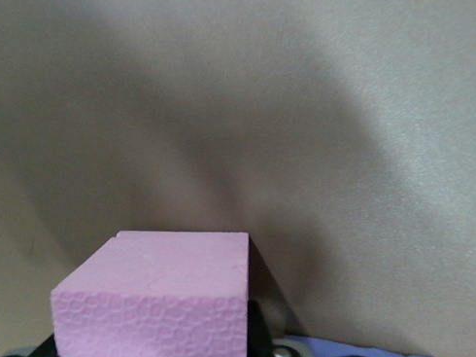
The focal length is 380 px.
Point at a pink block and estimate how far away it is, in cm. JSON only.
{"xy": [150, 314], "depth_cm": 10.9}
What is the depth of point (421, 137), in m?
0.138
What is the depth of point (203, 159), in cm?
16.1
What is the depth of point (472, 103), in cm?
13.2
